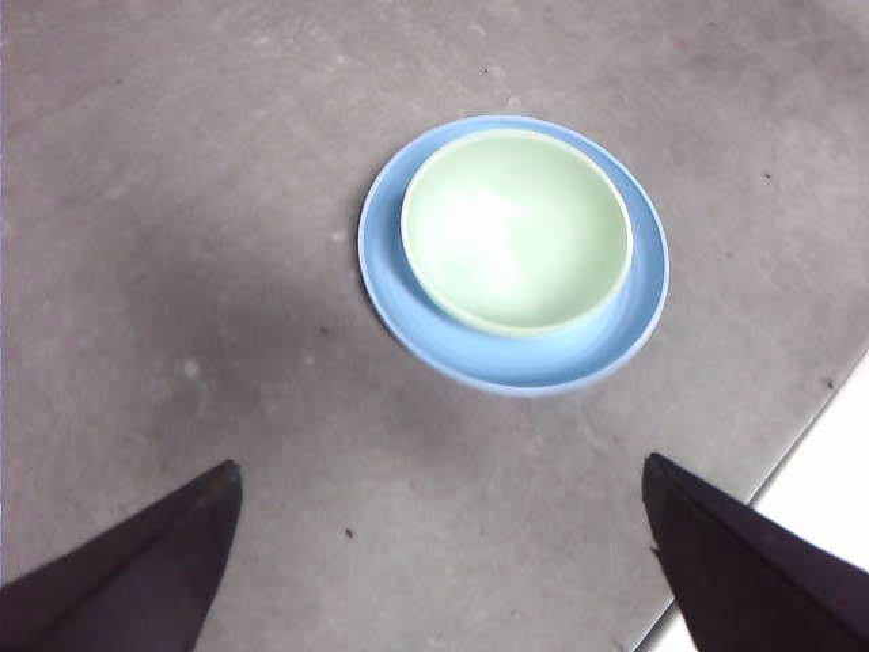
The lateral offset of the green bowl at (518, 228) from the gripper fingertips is 4.9 centimetres right.
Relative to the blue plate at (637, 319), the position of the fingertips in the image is lower.
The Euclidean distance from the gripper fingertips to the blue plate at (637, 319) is 29.5 centimetres.
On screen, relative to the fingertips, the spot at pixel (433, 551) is lower.
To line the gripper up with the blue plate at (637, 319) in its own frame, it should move 12.1 centimetres right and 6.1 centimetres down.
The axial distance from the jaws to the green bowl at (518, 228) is 31.4 centimetres.
